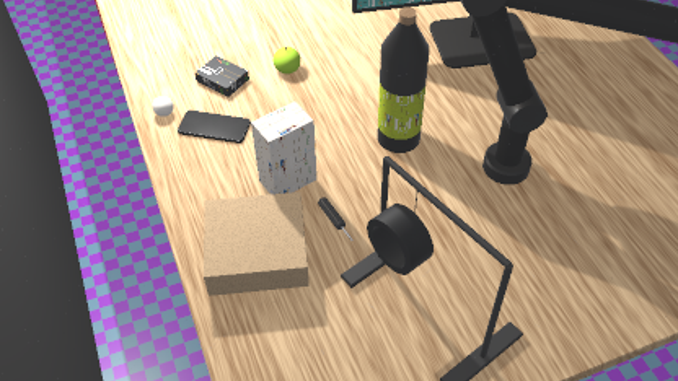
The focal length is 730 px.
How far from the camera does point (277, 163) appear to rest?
1.320 metres

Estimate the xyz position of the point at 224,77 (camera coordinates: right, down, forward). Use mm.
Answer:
(-249, -245, 1582)

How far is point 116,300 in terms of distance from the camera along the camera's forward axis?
7.294 ft

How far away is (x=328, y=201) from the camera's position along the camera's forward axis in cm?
136.6

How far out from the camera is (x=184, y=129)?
59.33 inches

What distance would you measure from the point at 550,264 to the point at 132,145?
1.772 meters

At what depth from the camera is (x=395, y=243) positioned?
46.53 inches

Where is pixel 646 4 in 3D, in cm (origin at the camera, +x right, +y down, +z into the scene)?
(46.8, -28.4, 110.3)

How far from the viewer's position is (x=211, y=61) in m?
1.617

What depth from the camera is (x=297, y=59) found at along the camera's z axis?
5.235 ft

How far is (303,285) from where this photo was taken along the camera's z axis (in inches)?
49.84

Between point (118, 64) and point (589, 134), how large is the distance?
104.0cm

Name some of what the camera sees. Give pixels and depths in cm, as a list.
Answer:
- box (255,245): 125.5 cm
- bottle (403,85): 133.0 cm
